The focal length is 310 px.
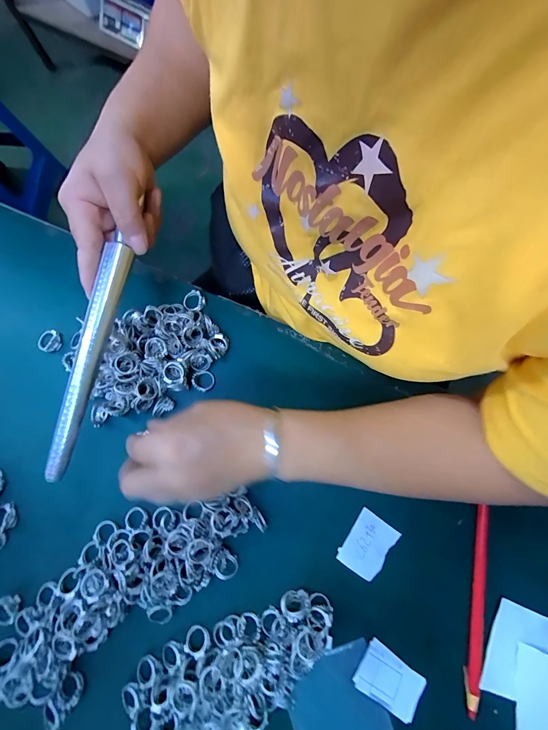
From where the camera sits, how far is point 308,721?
0.26 meters

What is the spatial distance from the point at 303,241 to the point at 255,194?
0.05 meters

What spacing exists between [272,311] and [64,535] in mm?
308

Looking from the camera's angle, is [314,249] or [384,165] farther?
[314,249]

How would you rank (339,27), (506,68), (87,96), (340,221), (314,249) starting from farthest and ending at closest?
(87,96) > (314,249) > (340,221) > (339,27) > (506,68)

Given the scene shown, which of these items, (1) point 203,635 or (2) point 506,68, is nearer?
(2) point 506,68

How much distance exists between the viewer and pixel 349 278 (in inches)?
8.07

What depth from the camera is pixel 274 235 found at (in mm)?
228

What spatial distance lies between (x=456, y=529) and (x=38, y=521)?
1.328 feet

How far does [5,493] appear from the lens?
0.30m

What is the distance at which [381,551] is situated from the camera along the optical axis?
0.28 meters

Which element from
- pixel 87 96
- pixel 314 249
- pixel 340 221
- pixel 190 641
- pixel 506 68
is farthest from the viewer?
pixel 87 96

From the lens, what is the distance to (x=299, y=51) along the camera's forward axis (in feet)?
0.47

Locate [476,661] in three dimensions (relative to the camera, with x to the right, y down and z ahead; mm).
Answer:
(174, 255, 264)

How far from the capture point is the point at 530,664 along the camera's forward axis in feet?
0.85

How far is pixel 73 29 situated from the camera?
1.04 meters

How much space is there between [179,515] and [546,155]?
338 mm

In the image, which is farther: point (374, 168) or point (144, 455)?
point (144, 455)

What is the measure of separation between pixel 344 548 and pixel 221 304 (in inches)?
10.71

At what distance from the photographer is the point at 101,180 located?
231 millimetres

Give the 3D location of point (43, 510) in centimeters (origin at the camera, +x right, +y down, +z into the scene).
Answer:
(-22.8, 14.4, 30.4)

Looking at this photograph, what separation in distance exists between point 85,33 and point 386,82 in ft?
5.15

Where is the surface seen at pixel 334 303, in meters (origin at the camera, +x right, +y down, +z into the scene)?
(0.044, -0.045, 0.222)
